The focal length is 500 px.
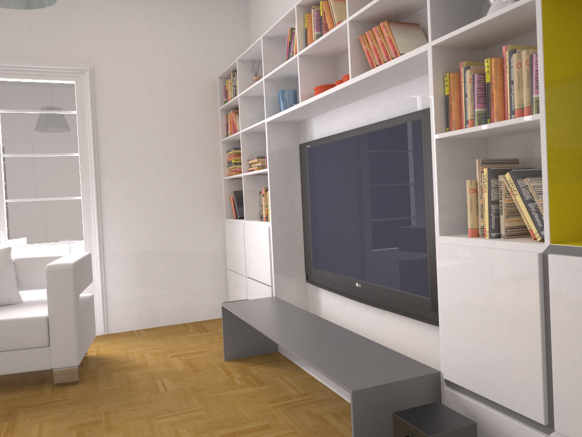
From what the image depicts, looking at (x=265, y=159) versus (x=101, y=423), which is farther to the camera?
(x=265, y=159)

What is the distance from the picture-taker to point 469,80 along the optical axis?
1.96 metres

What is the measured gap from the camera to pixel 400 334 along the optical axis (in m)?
2.91

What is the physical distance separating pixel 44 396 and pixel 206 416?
3.94 ft

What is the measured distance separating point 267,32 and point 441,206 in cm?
231

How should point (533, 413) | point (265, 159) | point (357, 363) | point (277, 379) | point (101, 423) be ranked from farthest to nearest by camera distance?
point (265, 159)
point (277, 379)
point (101, 423)
point (357, 363)
point (533, 413)

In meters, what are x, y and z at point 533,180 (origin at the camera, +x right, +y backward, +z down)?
(0.86, -1.78, -0.10)

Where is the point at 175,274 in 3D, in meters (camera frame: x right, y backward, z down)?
(-1.15, -5.02, 0.66)

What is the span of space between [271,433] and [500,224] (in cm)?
158

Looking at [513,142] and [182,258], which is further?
[182,258]

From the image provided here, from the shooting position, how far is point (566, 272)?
5.10ft

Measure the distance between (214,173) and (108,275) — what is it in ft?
4.66

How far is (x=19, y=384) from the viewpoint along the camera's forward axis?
3.51 metres

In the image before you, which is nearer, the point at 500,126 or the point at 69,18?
the point at 500,126

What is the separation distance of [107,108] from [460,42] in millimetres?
3632

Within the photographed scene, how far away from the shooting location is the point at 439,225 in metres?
2.12

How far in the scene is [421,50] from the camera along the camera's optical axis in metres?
2.17

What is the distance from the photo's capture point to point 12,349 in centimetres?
334

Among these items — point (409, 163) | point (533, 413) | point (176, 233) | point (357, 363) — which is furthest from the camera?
point (176, 233)

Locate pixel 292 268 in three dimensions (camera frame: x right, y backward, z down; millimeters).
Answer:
(11, -4033, 483)

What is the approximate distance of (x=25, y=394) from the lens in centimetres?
331

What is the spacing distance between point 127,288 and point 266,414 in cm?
250

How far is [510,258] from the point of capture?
1754 millimetres
